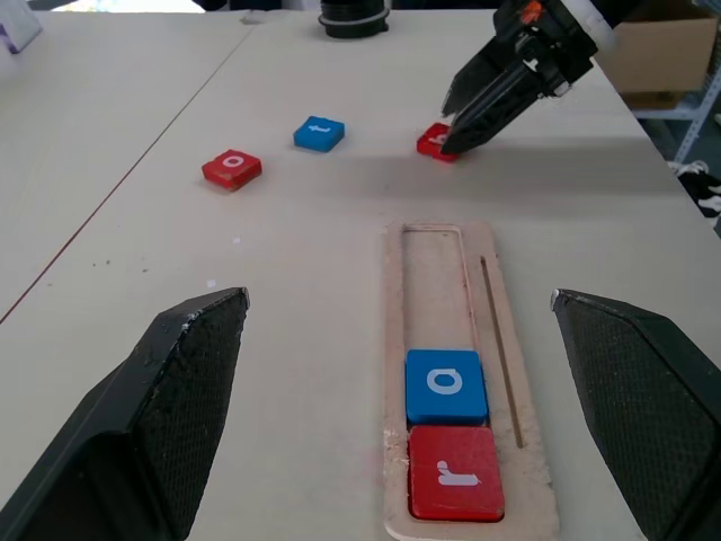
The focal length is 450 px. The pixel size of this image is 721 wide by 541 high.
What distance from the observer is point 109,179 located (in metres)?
0.306

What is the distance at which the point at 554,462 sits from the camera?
0.166 meters

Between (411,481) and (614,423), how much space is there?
0.093 m

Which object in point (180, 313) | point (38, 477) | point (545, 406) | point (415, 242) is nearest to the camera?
point (38, 477)

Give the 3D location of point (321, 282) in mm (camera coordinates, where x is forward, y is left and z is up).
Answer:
(232, 21, -3)

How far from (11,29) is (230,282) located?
18.87 inches

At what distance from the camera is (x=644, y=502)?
0.071m

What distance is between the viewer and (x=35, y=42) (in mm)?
521

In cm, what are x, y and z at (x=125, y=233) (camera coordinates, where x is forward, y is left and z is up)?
(26.6, 14.4, 2.6)

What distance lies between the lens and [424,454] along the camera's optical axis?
0.161 m

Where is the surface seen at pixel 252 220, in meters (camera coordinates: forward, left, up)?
(0.273, 0.068, 0.035)

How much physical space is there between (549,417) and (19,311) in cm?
25.9

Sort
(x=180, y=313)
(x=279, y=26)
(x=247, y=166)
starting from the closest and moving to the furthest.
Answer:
(x=180, y=313) < (x=247, y=166) < (x=279, y=26)

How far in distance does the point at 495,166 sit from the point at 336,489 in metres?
0.241

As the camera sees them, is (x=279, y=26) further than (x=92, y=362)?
Yes

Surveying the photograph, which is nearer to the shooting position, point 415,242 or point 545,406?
point 545,406

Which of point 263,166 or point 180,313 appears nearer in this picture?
point 180,313

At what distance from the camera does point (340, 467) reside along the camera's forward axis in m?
0.165

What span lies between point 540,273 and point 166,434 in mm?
213

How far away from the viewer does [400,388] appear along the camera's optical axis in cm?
18.5

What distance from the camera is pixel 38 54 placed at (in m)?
0.490

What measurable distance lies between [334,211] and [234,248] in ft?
0.214

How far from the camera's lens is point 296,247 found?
0.253m
